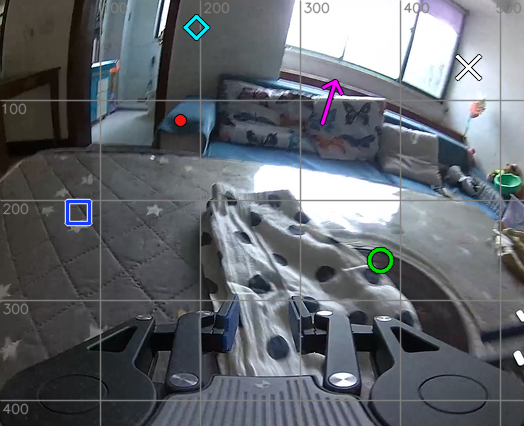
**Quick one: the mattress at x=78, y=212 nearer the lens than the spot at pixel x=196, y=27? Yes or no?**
yes

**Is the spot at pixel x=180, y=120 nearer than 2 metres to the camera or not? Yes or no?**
yes

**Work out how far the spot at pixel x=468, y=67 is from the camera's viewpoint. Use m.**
2.29

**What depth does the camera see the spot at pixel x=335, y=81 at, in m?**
2.60

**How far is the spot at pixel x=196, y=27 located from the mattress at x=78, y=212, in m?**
2.01

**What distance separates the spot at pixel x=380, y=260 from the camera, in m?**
0.38

